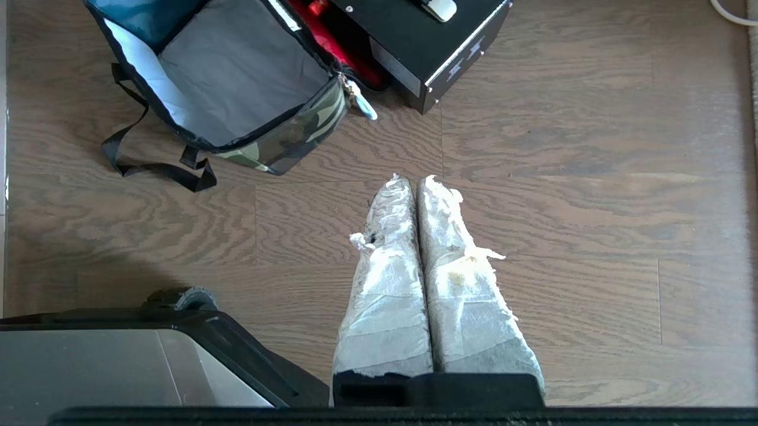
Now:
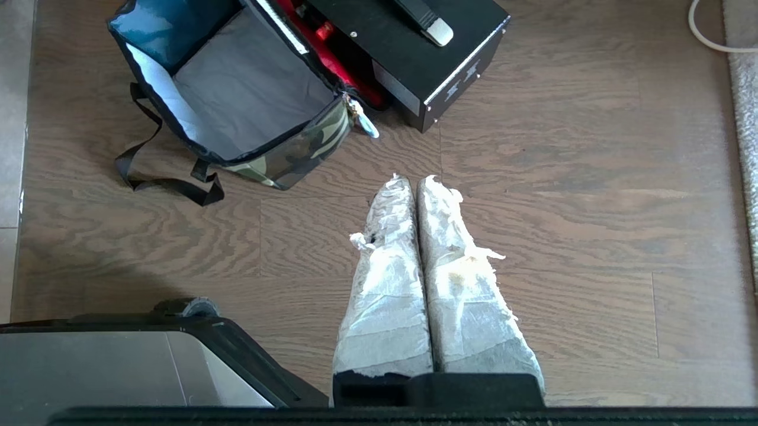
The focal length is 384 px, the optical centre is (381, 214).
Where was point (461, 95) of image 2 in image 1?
[463, 74]
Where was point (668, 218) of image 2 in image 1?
[677, 203]
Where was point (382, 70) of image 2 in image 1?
[380, 48]
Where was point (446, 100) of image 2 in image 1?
[448, 80]
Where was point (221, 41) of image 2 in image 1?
[209, 16]
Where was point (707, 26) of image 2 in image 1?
out of view
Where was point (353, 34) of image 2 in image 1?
[348, 9]
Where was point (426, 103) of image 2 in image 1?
[427, 84]
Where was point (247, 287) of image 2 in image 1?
[244, 275]
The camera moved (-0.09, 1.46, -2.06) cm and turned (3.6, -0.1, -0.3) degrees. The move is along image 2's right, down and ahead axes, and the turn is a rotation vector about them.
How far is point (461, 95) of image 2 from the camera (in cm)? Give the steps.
In image 1: (463, 74)
Lens distortion: small
Without the rotation = (463, 74) rotated by (-3.6, 0.1, 0.3) degrees = (463, 101)
Parallax in y = 101 - 95 = 6 px, too small to triangulate
Depth by eye ~ 62.0 cm
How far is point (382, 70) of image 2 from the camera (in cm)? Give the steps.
In image 1: (380, 48)
Lens distortion: small
Without the rotation = (380, 48) rotated by (-3.6, 0.1, 0.3) degrees = (381, 76)
Parallax in y = 76 - 70 = 6 px, too small to triangulate
Depth by eye ~ 50.1 cm
